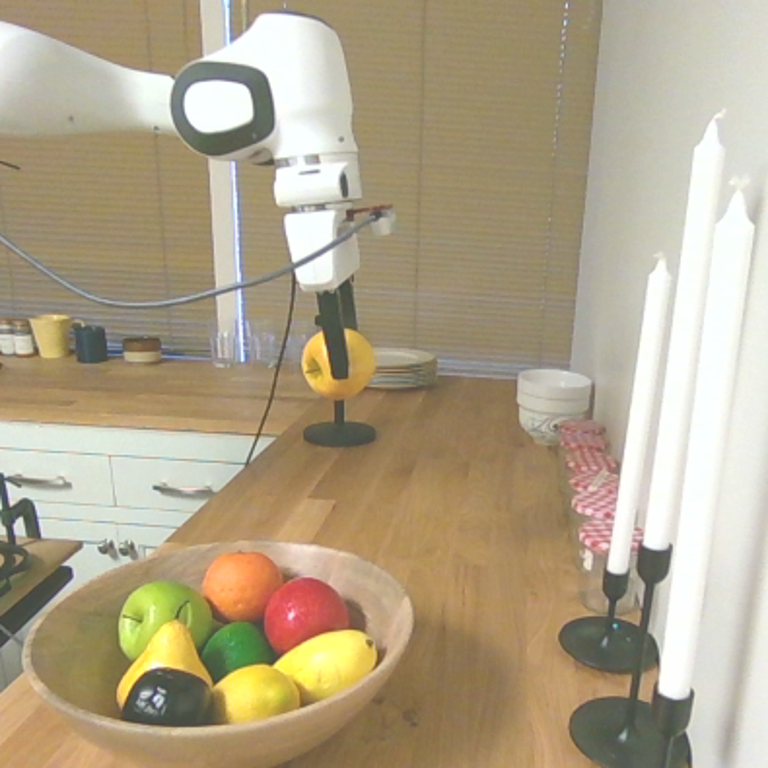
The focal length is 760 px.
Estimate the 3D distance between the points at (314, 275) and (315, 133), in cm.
14.4
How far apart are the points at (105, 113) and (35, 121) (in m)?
0.08
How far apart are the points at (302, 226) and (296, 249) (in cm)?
2.3
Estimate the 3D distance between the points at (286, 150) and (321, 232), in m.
0.10
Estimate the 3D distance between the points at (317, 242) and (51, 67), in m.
0.34
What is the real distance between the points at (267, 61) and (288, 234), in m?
0.17
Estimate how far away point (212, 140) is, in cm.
75.3
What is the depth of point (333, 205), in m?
0.74
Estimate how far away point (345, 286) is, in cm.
87.5
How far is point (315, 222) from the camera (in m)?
0.73
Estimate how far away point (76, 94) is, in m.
0.80
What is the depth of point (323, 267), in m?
0.74
